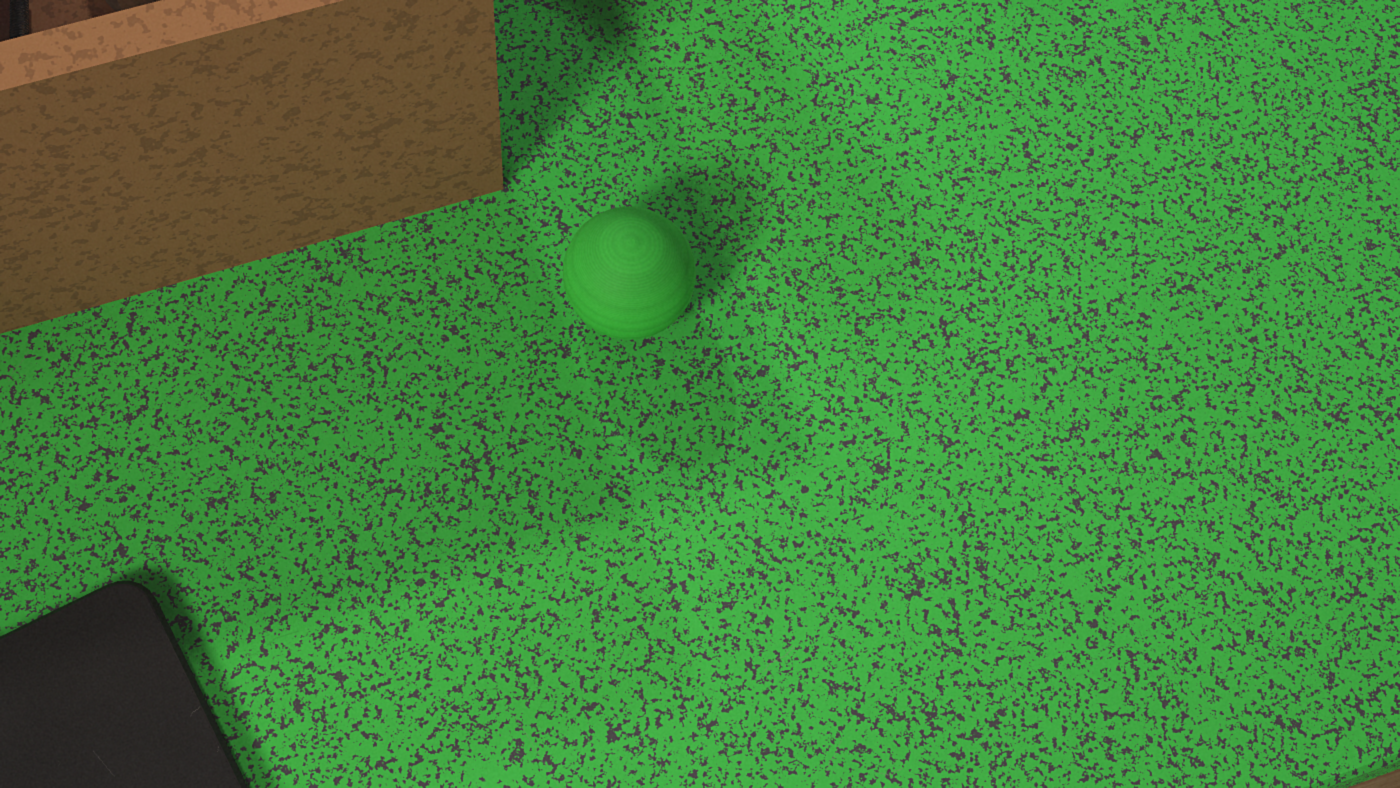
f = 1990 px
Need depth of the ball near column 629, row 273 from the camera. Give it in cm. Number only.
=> 57
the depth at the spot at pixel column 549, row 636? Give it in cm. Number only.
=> 57
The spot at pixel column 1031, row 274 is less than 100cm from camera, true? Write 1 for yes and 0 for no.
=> 1
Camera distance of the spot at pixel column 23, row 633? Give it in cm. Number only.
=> 55
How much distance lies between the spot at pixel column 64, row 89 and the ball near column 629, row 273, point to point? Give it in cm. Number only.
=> 16
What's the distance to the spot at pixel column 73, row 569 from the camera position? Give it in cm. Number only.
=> 57
